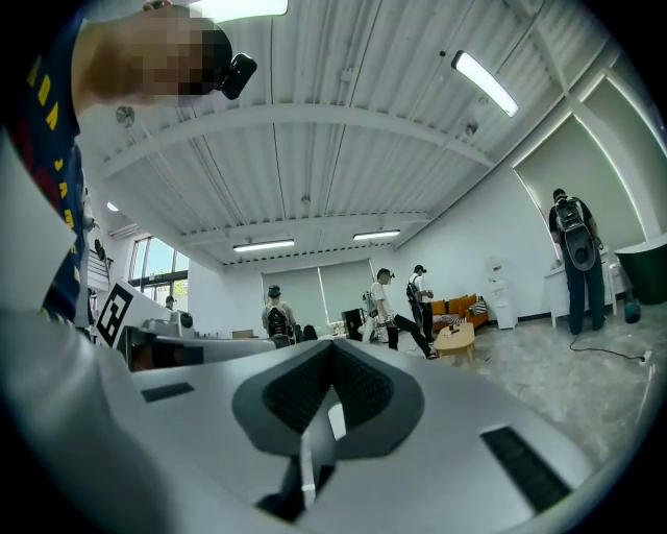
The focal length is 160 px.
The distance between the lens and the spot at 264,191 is 2.05 meters.
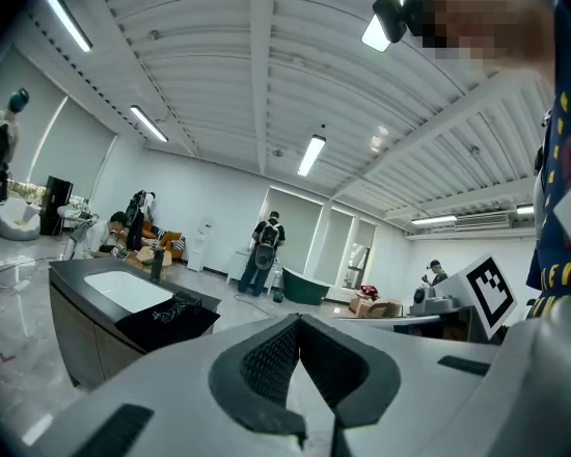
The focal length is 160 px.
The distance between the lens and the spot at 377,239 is 4.70 meters.
